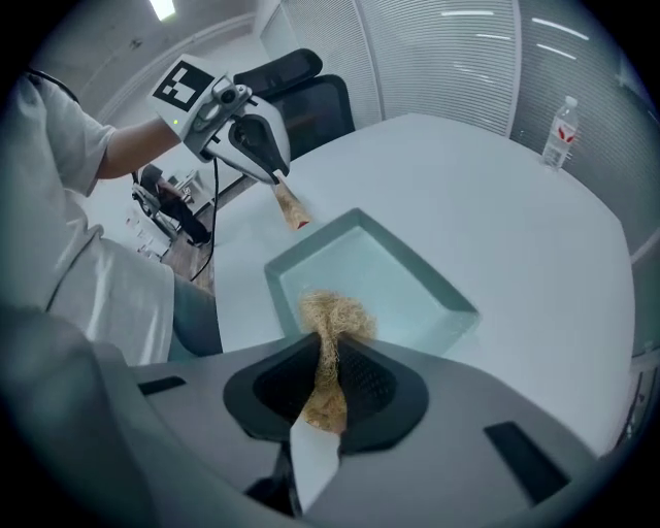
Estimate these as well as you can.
the spot at 199,310 camera depth (mm): 290
the spot at 196,300/the spot at 323,299 closer to camera: spot at 323,299
the spot at 196,300 distance from the spot at 199,310 (mm): 27
measured depth of the spot at 267,233 (mm): 287
the spot at 463,233 depth estimate (mm): 165
the spot at 210,315 z distance from camera (mm): 312
